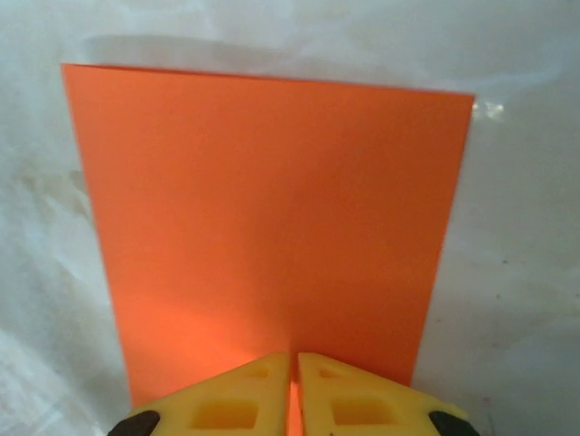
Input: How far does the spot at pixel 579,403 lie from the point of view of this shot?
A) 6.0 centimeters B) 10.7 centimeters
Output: A) 6.0 centimeters
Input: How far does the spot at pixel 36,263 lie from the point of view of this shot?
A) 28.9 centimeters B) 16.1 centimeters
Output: B) 16.1 centimeters
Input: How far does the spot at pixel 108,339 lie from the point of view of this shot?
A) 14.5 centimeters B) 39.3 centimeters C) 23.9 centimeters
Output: A) 14.5 centimeters
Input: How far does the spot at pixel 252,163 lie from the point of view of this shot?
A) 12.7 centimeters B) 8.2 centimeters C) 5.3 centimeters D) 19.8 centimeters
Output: B) 8.2 centimeters
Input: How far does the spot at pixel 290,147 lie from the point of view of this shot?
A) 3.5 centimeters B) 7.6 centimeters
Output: B) 7.6 centimeters
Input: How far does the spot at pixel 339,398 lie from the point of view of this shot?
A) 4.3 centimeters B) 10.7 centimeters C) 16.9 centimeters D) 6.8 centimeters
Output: D) 6.8 centimeters
